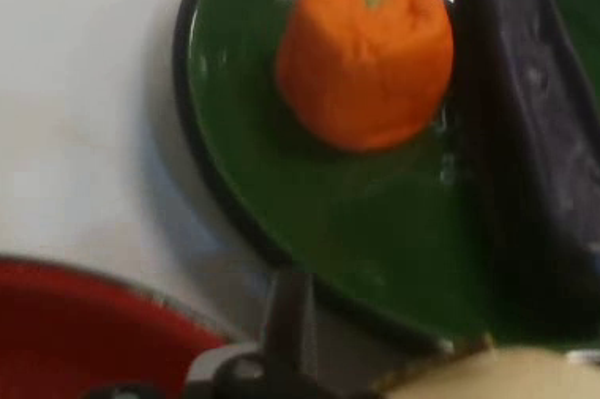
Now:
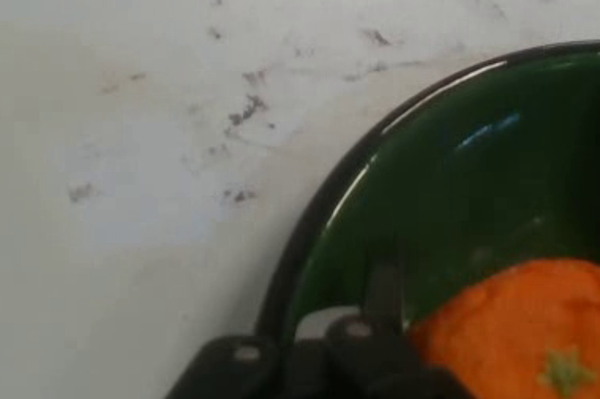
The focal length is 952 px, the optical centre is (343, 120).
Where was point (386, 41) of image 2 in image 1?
out of view
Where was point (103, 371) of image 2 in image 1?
[96, 29]
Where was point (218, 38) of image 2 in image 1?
out of view
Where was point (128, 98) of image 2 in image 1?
out of view
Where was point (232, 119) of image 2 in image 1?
out of view
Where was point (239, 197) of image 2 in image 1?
out of view
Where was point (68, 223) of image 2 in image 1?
out of view
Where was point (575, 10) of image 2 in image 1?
out of view
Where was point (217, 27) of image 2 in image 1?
out of view
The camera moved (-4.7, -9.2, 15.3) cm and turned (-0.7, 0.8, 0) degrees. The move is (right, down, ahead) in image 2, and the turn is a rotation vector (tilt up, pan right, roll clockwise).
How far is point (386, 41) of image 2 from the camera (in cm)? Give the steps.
Same point in image 1: out of view, so can't triangulate
Depth: about 28.2 cm
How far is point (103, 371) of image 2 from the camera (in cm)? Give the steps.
Same point in image 1: (96, 29)
Lens distortion: small
Without the rotation = (96, 29) rotated by (0.7, -0.8, 0) degrees = (81, 17)
Disparity in y = 17 - 371 = -354 px
Pixels from centre = 17 - 120 = -103 px
Depth = (focal length * move down - pixels from centre * move ahead) / disparity = (952 * (-9.2) - (-103) * 15.3) / (-354) = (-8758.4 - (-1575.9)) / (-354) = -7182.5 / (-354) = 20.3 cm
